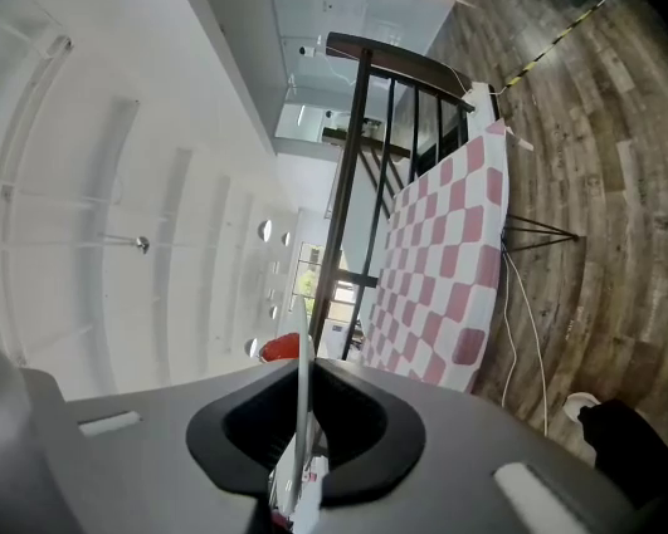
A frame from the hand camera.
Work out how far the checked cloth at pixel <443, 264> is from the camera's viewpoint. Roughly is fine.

~0.5 m

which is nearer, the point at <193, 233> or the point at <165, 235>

The point at <165, 235>

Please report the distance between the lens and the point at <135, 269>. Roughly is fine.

~1.9 m

